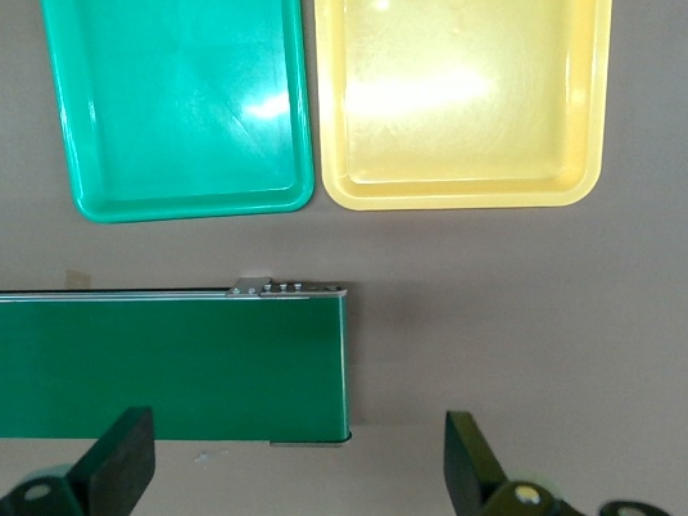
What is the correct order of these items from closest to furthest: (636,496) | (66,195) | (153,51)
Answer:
(153,51) < (66,195) < (636,496)

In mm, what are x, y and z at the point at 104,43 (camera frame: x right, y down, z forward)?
(-245, -220, 494)

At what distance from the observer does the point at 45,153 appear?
1.719ft

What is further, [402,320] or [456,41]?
[402,320]

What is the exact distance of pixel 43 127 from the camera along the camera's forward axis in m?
0.518

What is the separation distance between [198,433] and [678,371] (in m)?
0.509

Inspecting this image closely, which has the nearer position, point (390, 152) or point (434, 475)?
point (390, 152)

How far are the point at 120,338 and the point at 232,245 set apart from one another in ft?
0.475

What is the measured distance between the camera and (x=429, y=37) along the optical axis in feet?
1.555

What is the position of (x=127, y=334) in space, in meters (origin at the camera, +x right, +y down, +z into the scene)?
(-0.213, 0.075, 0.487)

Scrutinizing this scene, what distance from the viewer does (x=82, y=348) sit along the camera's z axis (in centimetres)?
49.4

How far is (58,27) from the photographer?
0.477 metres

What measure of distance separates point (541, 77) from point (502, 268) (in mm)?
193

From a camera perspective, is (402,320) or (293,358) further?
(402,320)

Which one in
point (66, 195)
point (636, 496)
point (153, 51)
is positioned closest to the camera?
point (153, 51)

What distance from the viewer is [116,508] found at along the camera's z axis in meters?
0.125

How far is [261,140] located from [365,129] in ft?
0.352

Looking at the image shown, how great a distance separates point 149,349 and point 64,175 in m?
0.215

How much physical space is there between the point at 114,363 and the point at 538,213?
45.3 centimetres

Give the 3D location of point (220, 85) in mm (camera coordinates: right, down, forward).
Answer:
(-126, -176, 497)

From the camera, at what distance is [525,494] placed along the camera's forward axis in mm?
105

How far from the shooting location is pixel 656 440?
1.816ft

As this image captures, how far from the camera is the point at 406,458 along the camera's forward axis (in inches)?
22.74
